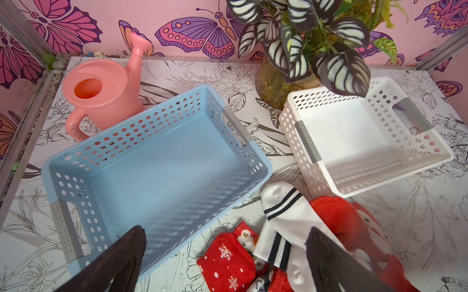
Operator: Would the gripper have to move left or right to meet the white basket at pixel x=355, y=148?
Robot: right
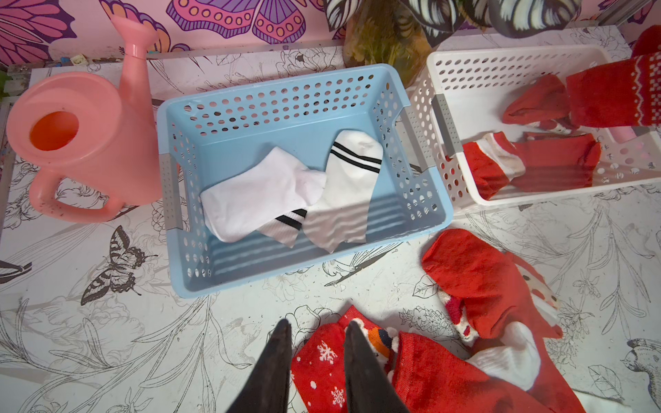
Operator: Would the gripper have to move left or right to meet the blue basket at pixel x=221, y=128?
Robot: left
